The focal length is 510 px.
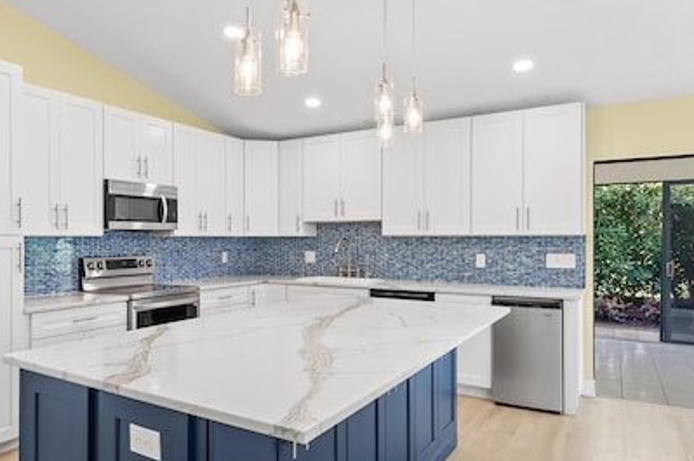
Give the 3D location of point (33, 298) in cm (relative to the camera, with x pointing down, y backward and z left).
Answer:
(49, -340, 224)

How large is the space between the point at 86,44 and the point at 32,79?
0.58 metres

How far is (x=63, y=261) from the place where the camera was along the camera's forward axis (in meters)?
3.74

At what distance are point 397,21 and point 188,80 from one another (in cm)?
196

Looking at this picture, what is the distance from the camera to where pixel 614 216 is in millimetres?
8036

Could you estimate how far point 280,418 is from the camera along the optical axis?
116 cm

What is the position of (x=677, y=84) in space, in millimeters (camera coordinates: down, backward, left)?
(-1084, -4189, -2422)

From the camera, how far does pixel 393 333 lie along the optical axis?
2274 millimetres

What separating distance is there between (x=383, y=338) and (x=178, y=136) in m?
3.16

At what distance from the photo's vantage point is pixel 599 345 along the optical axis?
6753 mm

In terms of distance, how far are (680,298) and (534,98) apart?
4.21 metres

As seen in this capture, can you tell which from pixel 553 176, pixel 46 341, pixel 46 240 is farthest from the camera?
pixel 553 176

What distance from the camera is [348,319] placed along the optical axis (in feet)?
8.68

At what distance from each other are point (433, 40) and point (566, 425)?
9.44 feet

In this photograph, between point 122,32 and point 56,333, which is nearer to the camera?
point 56,333

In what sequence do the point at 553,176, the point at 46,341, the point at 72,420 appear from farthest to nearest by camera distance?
the point at 553,176
the point at 46,341
the point at 72,420

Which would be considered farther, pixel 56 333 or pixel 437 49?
pixel 437 49

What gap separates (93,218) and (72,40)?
57.8 inches

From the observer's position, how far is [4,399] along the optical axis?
2.78 metres

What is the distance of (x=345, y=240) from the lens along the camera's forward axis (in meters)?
5.45

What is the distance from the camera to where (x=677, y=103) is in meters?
4.37

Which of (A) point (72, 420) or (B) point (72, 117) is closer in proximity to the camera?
(A) point (72, 420)

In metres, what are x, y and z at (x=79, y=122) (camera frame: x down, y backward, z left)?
(-0.80, -3.59, 1.99)
